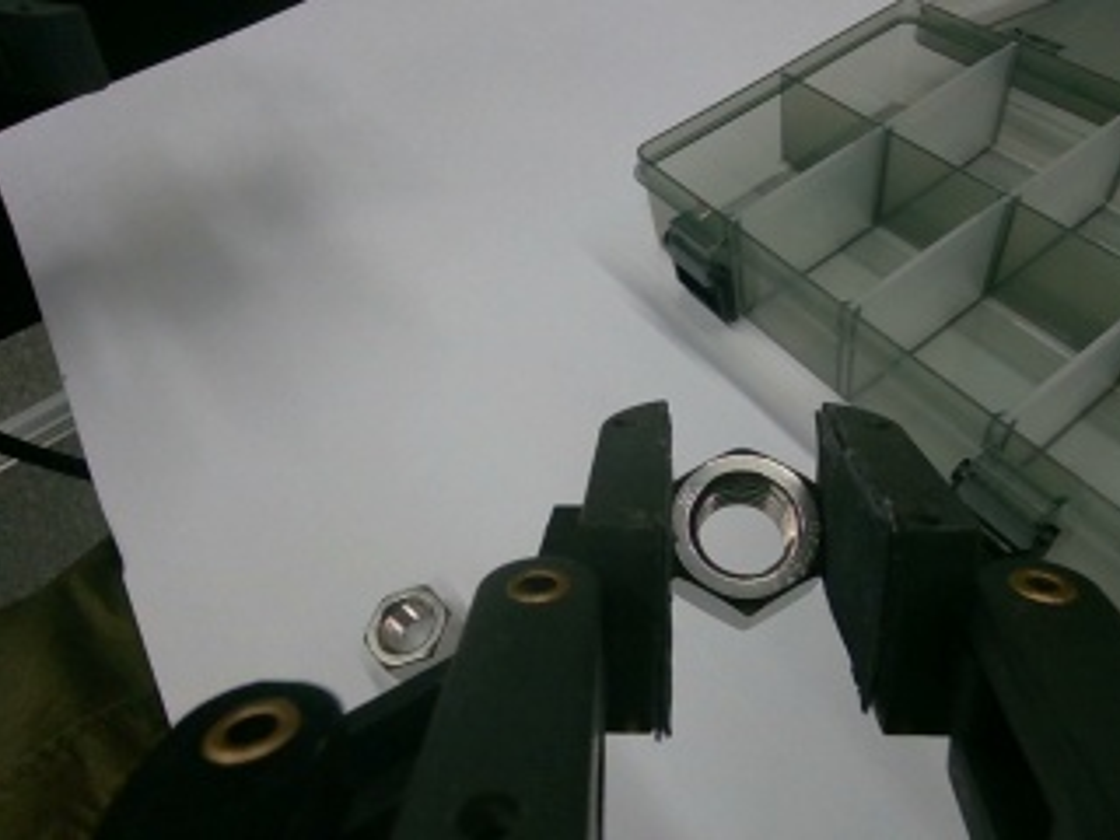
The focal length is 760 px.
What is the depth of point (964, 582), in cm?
7.3
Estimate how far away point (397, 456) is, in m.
0.24
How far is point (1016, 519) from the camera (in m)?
0.18
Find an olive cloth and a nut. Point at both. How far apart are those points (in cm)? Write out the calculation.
Olive cloth: pixel (54, 726), depth ≈ 23.0 cm
Nut: pixel (414, 617), depth ≈ 20.1 cm
Offset in the image plane ≈ 12.7 cm
Depth offset = 23.0 − 20.1 = 2.9 cm
Distance = √(offset in the image plane² + depth offset²) = √(12.7² + 2.9²) = 13.0 cm
